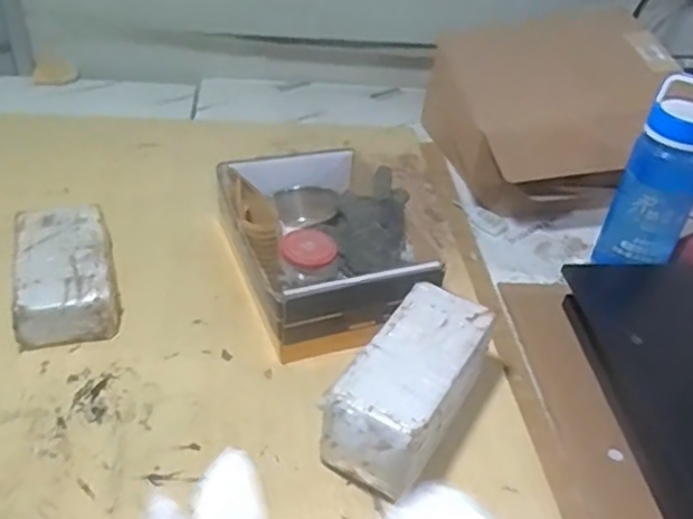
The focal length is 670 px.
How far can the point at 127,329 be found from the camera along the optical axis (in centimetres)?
83.6

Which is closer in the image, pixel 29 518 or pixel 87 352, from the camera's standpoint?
pixel 29 518

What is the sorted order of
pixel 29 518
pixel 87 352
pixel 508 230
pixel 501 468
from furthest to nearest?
pixel 508 230, pixel 87 352, pixel 501 468, pixel 29 518

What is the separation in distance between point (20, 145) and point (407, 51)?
778 millimetres

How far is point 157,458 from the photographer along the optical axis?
67.9cm

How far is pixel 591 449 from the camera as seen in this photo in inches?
29.64

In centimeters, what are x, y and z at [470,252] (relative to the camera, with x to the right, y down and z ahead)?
(19.0, -1.0, 103.9)

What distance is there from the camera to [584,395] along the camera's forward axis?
2.664ft

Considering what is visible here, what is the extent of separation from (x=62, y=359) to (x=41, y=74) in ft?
2.63

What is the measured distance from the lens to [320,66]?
144.8 centimetres

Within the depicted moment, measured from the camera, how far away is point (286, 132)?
1.28 metres

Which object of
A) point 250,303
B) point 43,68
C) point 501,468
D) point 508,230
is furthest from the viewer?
point 43,68

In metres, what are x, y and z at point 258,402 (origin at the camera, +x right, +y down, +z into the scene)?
(-0.099, 0.161, 0.753)

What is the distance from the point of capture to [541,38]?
1.11m

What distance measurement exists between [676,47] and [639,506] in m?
1.18

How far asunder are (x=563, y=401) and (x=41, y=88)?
1.12 m

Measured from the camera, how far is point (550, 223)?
1.13 meters

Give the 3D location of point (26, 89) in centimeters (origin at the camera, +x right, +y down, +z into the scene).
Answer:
(-61.3, -32.4, 132.1)

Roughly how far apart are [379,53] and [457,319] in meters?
0.89

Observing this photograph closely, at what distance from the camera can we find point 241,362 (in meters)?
0.80

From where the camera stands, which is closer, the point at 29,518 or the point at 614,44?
the point at 29,518

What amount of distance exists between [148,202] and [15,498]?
53.9 cm

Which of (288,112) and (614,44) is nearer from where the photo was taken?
(614,44)
